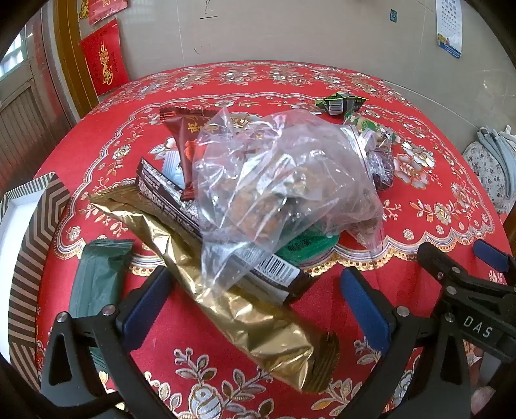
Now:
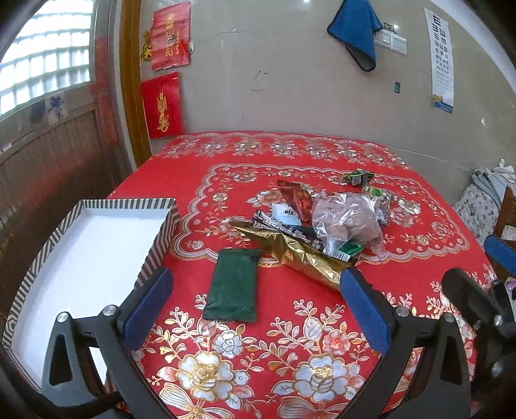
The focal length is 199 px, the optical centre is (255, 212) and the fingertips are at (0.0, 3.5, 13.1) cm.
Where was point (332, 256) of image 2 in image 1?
[249, 271]
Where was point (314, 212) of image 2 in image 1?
[202, 166]
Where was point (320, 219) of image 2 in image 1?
[209, 182]
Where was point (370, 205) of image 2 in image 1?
[357, 145]
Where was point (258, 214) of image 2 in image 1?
[139, 173]
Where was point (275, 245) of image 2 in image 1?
[145, 235]
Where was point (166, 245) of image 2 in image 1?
[47, 239]
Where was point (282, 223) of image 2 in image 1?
[171, 188]
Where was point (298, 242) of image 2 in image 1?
[174, 235]
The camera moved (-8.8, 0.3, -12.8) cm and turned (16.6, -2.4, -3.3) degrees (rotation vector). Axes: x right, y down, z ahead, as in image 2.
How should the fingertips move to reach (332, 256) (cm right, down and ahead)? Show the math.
Same point in image 1: (249, 271)
Lens distortion: small
Without the rotation = (249, 271) rotated by (-16.6, 2.4, 3.3) degrees = (251, 341)
Shift in y = 341 - 256 = 85 px
Pixels from centre = 341 - 212 = 129 px
Depth = (focal length × move down - pixels from centre × move ahead) / shift = (199 × 0.3 - 129 × (-12.8)) / 85 = (59.7 - (-1651.2)) / 85 = 1710.9 / 85 = 20.1 cm
Right of the camera ≈ 8.3 cm
Down from the camera ≈ 4.8 cm
Offset = (right, down, depth) - fingertips = (8.3, 4.8, 20.1) - (0.0, 3.5, 13.1) = (8.3, 1.3, 7.0) cm
Between the fingers? no
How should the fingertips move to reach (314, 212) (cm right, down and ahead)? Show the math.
Same point in image 1: (202, 166)
Lens distortion: small
Without the rotation = (202, 166) rotated by (-16.6, 2.4, 3.3) degrees = (213, 222)
Shift in x = 213 - 314 = -101 px
Pixels from centre = 213 - 255 = -42 px
Depth = (focal length × move right - pixels from centre × move ahead) / shift = (199 × (-8.8) - (-42) × (-12.8)) / (-101) = (-1751.2 - 537.6) / (-101) = -2288.8 / (-101) = 22.7 cm
Right of the camera ≈ 7.0 cm
Down from the camera ≈ 0.0 cm
Offset = (right, down, depth) - fingertips = (7.0, 0.0, 22.7) - (0.0, 3.5, 13.1) = (7.0, -3.5, 9.6) cm
Between the fingers? no
